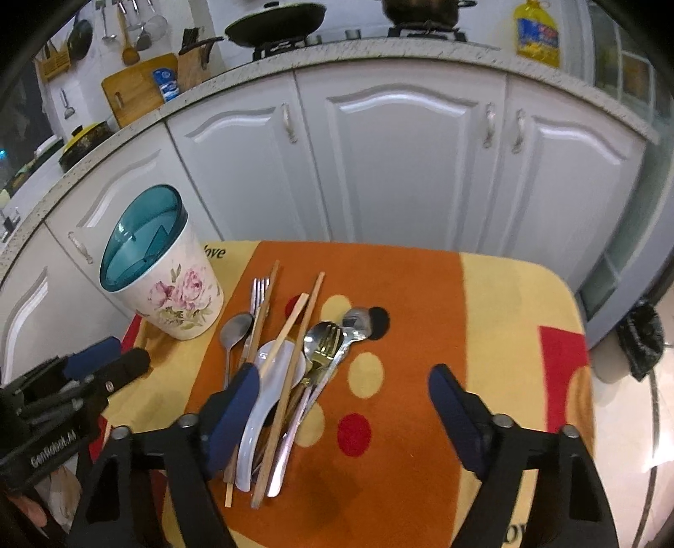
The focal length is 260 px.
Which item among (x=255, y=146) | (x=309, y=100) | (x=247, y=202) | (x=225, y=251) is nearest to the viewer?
(x=225, y=251)

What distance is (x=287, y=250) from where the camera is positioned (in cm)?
32.6

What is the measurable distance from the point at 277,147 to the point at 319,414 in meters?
0.62

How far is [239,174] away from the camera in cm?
66.0

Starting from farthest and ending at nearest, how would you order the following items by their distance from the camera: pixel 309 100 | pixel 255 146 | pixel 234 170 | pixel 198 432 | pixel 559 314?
pixel 234 170, pixel 255 146, pixel 309 100, pixel 559 314, pixel 198 432

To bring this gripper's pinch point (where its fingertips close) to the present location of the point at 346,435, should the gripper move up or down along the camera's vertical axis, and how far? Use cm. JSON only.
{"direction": "down", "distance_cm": 7.1}

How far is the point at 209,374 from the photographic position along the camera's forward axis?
0.23 meters

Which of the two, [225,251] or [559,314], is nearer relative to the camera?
[559,314]

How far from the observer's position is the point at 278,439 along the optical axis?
0.18 m

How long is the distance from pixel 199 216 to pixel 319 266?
724 mm

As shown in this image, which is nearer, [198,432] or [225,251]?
[198,432]

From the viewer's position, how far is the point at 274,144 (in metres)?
0.56

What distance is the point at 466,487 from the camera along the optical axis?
0.14 metres

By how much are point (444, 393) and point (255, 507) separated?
177 millimetres

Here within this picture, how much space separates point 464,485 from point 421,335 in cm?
13.9

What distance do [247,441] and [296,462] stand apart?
0.04 meters

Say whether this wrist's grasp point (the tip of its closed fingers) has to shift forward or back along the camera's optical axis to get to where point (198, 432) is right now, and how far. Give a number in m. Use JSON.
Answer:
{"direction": "back", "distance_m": 0.065}

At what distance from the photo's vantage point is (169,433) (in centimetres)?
6.1

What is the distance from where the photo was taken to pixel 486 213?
1.847 ft

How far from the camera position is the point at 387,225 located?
2.287ft

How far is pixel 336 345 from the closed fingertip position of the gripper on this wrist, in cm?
9.5

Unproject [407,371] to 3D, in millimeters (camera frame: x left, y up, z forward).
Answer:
(-58, -61, 210)

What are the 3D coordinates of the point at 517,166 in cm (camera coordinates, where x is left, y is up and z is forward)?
(-40.5, 30.2, 43.0)

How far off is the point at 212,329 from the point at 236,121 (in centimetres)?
56.1

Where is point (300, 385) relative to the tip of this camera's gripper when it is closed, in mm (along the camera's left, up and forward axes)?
(34, -36, 81)

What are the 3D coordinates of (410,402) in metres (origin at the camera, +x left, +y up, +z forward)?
(-0.058, -0.084, 0.193)

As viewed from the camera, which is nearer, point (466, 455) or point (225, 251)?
point (466, 455)
